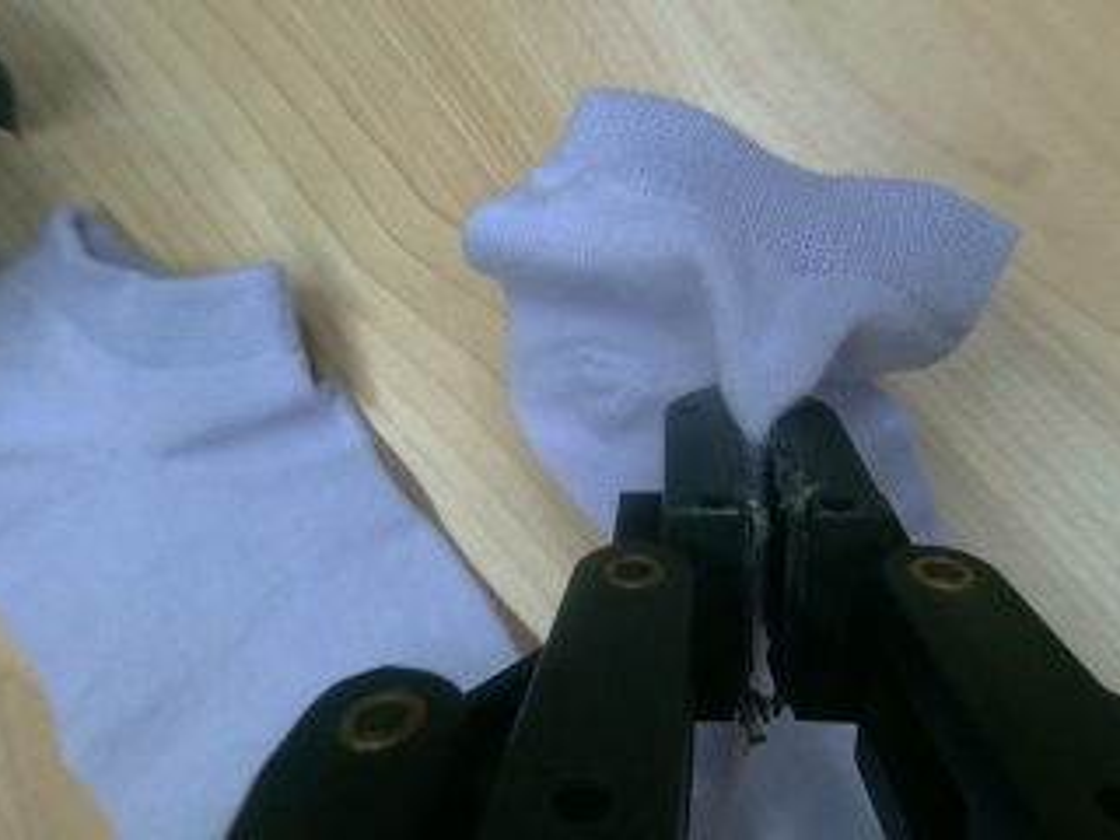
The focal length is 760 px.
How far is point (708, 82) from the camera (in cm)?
15.8
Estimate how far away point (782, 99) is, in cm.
15.6
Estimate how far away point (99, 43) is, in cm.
16.8
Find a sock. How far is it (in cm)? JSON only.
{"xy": [169, 519], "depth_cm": 15.0}
